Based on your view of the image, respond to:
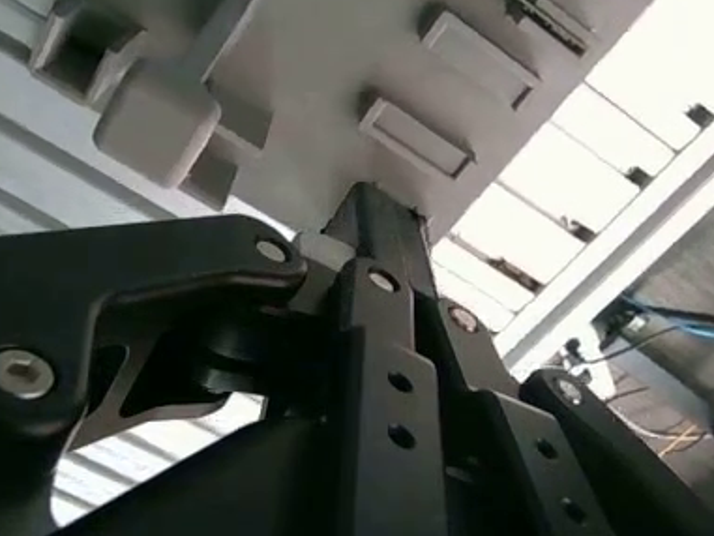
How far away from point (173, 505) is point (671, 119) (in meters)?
0.349

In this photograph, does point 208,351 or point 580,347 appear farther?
point 580,347

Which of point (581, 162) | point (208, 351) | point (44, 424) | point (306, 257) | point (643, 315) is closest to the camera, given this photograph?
point (44, 424)

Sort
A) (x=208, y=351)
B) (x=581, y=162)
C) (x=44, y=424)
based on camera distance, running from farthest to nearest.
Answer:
(x=581, y=162) > (x=208, y=351) > (x=44, y=424)

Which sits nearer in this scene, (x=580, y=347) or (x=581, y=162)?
(x=581, y=162)

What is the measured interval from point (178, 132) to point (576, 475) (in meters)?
0.156

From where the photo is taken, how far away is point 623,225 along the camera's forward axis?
0.391 metres

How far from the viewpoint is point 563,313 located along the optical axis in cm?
42.4

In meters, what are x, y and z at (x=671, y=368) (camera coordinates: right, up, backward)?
(0.602, -0.192, -1.444)

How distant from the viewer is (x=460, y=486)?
95mm

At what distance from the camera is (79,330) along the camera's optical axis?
8.2 centimetres

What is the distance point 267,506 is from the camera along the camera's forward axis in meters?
0.077

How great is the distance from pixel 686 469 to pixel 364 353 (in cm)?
171.9

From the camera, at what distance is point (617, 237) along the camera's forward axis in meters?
0.395

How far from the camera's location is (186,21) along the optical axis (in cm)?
33.0

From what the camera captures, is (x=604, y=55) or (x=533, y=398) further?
(x=604, y=55)

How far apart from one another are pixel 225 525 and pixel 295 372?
44mm

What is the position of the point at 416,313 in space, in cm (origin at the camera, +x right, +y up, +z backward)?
(1.1, -0.8, -13.2)

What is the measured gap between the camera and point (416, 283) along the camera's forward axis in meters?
0.137

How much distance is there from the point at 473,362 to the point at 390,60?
245mm

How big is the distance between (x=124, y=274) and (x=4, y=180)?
32.7 centimetres

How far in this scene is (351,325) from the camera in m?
0.104

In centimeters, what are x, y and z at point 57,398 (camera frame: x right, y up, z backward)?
(-3.0, -1.3, -7.2)
